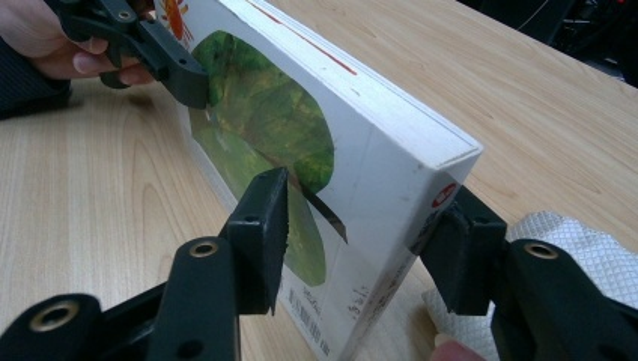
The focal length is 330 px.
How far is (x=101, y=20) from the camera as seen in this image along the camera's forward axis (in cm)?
16.8

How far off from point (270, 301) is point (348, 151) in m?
0.040

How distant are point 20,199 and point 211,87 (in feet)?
0.497

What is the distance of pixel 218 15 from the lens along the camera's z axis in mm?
117

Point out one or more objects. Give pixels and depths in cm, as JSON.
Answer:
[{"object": "book", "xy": [301, 128], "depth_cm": 8.9}, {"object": "paper towel", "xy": [572, 241], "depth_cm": 16.0}]

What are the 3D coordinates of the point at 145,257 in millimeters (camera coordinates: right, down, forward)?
(-95, 43, 180)

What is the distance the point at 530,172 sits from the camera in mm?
246

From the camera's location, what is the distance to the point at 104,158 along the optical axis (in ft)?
0.751

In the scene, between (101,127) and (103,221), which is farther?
(101,127)

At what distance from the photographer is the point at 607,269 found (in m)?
0.147

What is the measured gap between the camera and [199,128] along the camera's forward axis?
0.196 metres

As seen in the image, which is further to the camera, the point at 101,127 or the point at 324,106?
the point at 101,127

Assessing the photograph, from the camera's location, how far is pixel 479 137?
10.68 inches

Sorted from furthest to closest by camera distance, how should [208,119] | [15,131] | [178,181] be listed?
[15,131] > [178,181] > [208,119]

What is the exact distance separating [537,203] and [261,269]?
22.4cm

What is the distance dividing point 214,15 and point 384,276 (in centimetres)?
10.9

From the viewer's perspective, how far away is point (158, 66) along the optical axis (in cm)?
16.2

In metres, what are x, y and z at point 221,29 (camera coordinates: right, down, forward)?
(-0.034, -0.055, 0.117)
